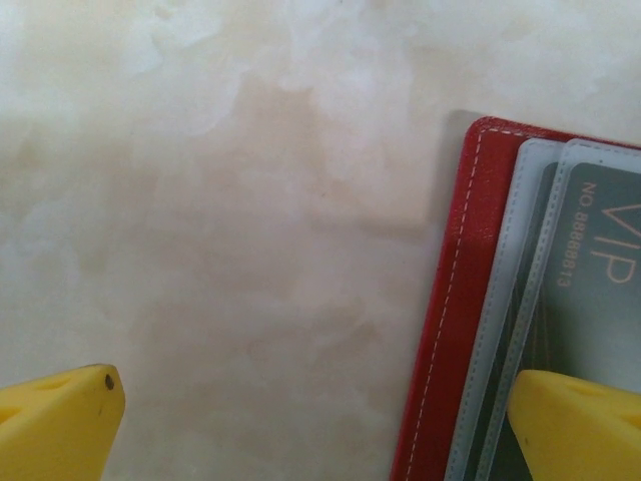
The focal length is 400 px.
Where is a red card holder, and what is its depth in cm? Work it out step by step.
Position in the image: (493, 142)
Endpoints: (393, 462), (525, 125)
Apparent span = √((525 - 393)² + (462 - 125)²) = 362 px
True span ≈ 9.3 cm
Distance = focal length · true span / apparent span = 400 · 9.3 / 362 = 10.3 cm
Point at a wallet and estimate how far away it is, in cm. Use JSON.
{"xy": [468, 346], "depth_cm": 9.7}
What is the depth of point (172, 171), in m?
0.11
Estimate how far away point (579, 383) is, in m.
0.08
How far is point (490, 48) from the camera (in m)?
0.10
